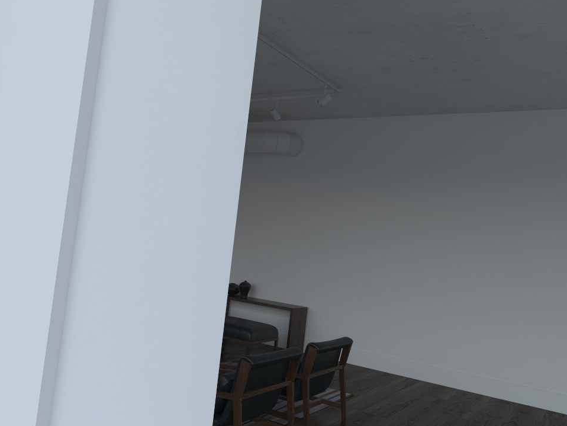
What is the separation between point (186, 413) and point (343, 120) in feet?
21.4

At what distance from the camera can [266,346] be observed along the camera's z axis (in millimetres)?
7239

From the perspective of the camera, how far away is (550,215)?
18.6 feet

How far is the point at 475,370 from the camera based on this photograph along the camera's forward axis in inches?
232

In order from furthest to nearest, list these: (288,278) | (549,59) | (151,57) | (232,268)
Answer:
1. (232,268)
2. (288,278)
3. (549,59)
4. (151,57)

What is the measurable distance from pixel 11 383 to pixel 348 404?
402 cm

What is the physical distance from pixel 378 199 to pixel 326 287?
1369 millimetres

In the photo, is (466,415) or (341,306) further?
(341,306)

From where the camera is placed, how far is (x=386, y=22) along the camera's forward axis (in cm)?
409

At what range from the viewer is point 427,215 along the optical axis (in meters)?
6.40

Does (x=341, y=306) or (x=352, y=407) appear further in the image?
(x=341, y=306)

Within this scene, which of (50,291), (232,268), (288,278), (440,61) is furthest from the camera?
(232,268)

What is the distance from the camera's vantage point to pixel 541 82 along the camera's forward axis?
16.4 ft

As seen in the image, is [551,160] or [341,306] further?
[341,306]

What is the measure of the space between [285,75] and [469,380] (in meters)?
3.96

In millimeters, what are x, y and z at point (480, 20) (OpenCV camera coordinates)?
(1464, -1431, 3880)

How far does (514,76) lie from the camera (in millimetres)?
4911

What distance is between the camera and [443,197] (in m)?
6.31

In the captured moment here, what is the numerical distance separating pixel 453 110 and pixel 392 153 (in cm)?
92

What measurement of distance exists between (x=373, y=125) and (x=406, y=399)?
3435 mm

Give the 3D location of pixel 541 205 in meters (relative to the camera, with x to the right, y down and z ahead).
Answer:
(2.83, -0.08, 5.72)

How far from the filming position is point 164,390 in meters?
0.87

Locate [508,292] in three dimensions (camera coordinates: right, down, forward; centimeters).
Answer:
(250, 88, 580)
